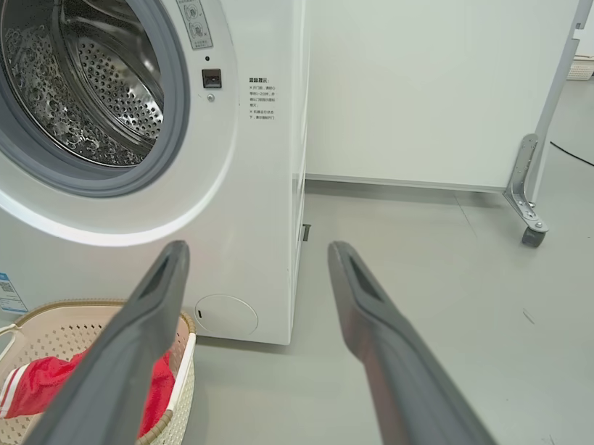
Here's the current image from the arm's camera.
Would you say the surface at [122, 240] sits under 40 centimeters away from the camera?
no

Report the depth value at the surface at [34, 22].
57.4 centimeters

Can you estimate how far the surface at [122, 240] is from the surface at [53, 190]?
12.6 centimeters

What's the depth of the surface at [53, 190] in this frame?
47.7 centimeters

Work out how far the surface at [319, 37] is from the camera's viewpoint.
85.0 centimeters

